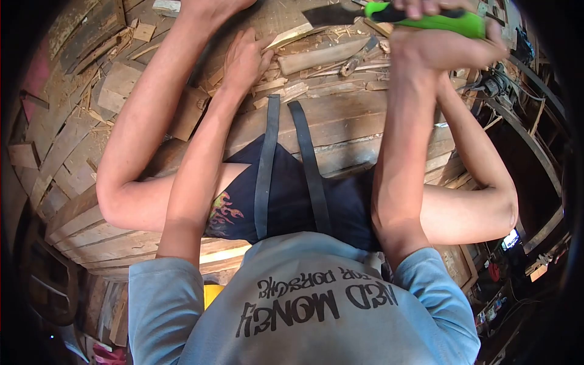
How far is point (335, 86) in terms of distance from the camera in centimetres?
40.1

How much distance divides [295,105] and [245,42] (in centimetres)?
17.0

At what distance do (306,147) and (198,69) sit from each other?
0.912ft

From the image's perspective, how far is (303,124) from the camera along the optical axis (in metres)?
0.341

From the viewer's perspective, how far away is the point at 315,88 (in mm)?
400

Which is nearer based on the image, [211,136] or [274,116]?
[211,136]

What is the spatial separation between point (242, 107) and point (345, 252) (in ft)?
1.224

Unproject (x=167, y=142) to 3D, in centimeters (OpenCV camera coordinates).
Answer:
(-30.2, -10.9, 38.2)

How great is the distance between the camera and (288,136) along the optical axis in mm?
350

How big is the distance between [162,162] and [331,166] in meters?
0.392

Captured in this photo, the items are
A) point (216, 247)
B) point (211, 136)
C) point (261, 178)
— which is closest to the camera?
point (211, 136)

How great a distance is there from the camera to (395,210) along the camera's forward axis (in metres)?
0.234

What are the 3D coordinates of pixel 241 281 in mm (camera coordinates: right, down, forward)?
(-50, 100, 174)

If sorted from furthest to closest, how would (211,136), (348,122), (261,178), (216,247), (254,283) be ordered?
1. (216,247)
2. (348,122)
3. (261,178)
4. (211,136)
5. (254,283)

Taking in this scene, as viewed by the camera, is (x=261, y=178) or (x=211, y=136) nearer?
(x=211, y=136)

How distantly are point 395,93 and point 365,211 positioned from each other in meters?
0.229

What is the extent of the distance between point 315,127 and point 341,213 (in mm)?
169

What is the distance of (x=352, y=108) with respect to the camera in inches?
14.42

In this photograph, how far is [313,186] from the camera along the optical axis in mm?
310

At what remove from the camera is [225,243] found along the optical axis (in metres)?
0.603

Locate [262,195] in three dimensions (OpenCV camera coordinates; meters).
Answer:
(-0.046, 0.015, 0.319)

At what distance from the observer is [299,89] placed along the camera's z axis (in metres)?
0.394
